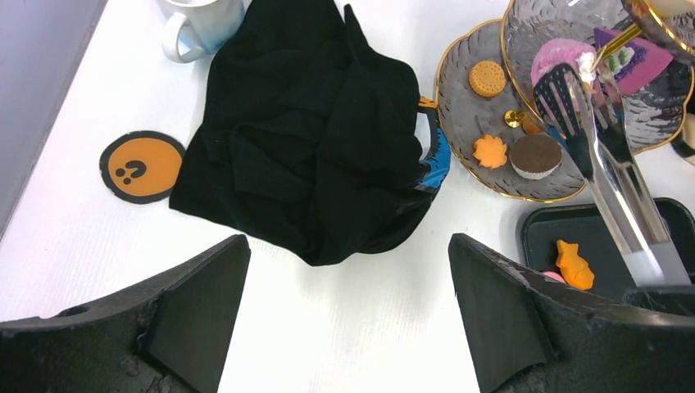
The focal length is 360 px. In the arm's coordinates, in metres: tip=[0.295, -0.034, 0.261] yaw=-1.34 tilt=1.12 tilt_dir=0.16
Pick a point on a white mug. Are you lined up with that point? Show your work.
White mug: pixel (203, 22)
Going straight down, the gripper lands at: (323, 264)
Error right in the picture ≈ -0.126 m
Error up in the picture ≈ 0.241 m
Picture right, in the arm's axes = (cos(yaw), sin(yaw)) = (cos(-1.34), sin(-1.34)) = (0.229, -0.973)
Picture up, in the arm's axes = (-sin(yaw), cos(yaw)) = (0.973, 0.229)
Move = error right · picture right + error up · picture up = -0.126 · (0.229, -0.973) + 0.241 · (0.973, 0.229) = (0.206, 0.178) m
Goal = tip + move = (0.295, -0.034) + (0.206, 0.178) = (0.501, 0.144) m
Distance to move = √(0.206² + 0.178²) = 0.272 m
Lined up (within 0.02 m)? 0.272 ≥ 0.02, so no
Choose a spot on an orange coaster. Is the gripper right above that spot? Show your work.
Orange coaster: pixel (141, 160)
Going straight down, the gripper lands at: (323, 264)
Error right in the picture ≈ -0.197 m
Error up in the picture ≈ 0.113 m
Picture right, in the arm's axes = (cos(yaw), sin(yaw)) = (cos(-1.34), sin(-1.34)) = (0.229, -0.973)
Picture up, in the arm's axes = (-sin(yaw), cos(yaw)) = (0.973, 0.229)
Move = error right · picture right + error up · picture up = -0.197 · (0.229, -0.973) + 0.113 · (0.973, 0.229) = (0.065, 0.218) m
Goal = tip + move = (0.295, -0.034) + (0.065, 0.218) = (0.360, 0.184) m
Distance to move = √(0.065² + 0.218²) = 0.227 m
Lined up (within 0.02 m)? 0.227 ≥ 0.02, so no
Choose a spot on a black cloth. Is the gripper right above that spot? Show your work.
Black cloth: pixel (302, 171)
Going straight down, the gripper lands at: (323, 264)
Error right in the picture ≈ -0.022 m
Error up in the picture ≈ 0.093 m
Picture right, in the arm's axes = (cos(yaw), sin(yaw)) = (cos(-1.34), sin(-1.34)) = (0.229, -0.973)
Picture up, in the arm's axes = (-sin(yaw), cos(yaw)) = (0.973, 0.229)
Move = error right · picture right + error up · picture up = -0.022 · (0.229, -0.973) + 0.093 · (0.973, 0.229) = (0.085, 0.043) m
Goal = tip + move = (0.295, -0.034) + (0.085, 0.043) = (0.380, 0.009) m
Distance to move = √(0.085² + 0.043²) = 0.095 m
Lined up (within 0.02 m)? 0.095 ≥ 0.02, so no
